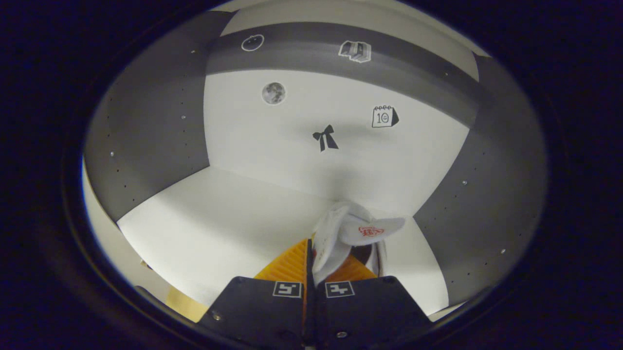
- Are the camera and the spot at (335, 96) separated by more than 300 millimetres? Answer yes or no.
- no
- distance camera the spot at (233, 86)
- 20.1 centimetres
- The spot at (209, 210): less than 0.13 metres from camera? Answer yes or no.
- no
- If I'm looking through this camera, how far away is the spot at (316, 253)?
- 11.3 centimetres
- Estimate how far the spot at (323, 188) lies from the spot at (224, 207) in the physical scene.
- 18.4 centimetres
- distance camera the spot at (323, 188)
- 29.7 centimetres
